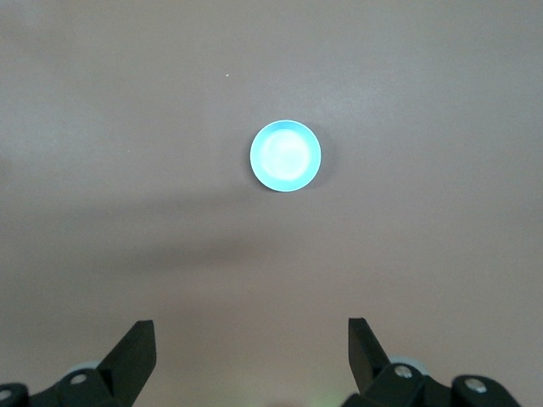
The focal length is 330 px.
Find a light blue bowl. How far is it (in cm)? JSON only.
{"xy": [285, 148], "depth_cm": 58.8}
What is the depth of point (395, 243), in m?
0.63
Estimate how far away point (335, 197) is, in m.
0.61
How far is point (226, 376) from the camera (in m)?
0.68
